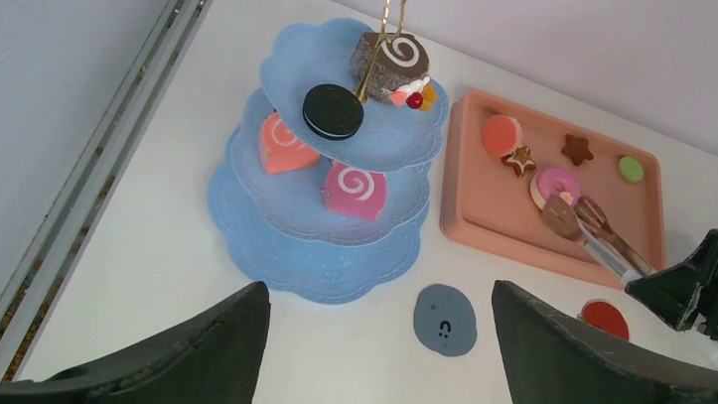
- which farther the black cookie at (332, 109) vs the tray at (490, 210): The tray.
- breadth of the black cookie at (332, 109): 4.5 centimeters.
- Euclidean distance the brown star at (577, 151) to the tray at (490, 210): 19.3 centimeters.
